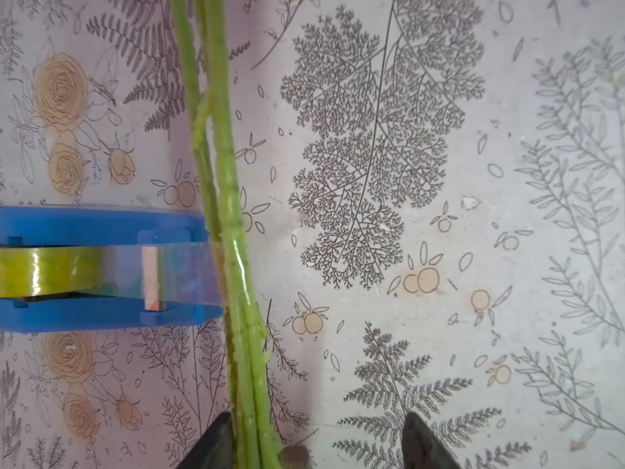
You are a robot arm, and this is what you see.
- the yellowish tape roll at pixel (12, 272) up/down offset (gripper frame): 1.2 in up
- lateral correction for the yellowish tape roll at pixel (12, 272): Left
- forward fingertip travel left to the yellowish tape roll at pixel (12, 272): 1.6 in
